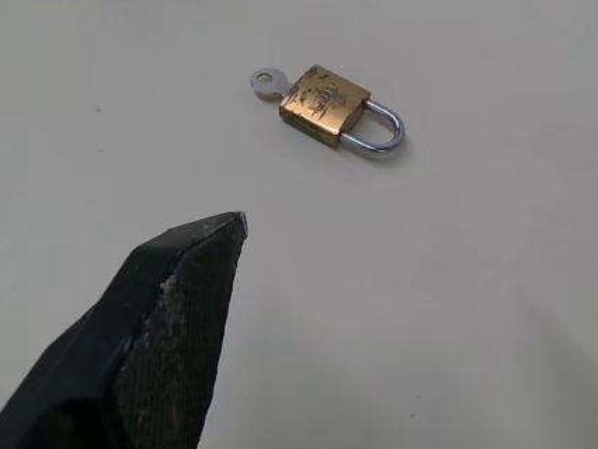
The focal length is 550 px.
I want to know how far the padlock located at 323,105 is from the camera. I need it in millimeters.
Roughly 190 mm
